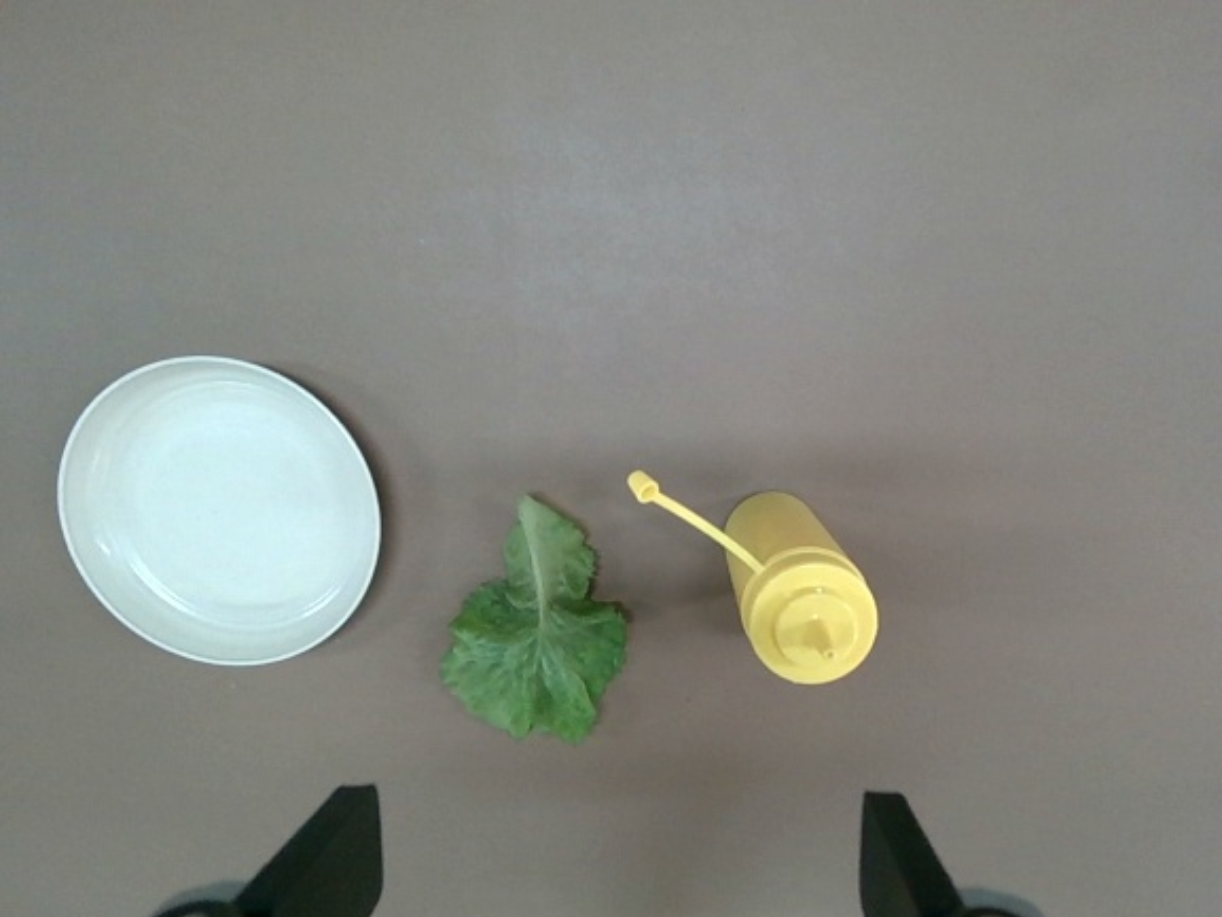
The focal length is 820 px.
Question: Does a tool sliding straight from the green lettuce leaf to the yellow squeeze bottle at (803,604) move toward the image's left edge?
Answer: No

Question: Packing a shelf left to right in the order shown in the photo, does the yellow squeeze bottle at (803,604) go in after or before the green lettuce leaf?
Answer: After

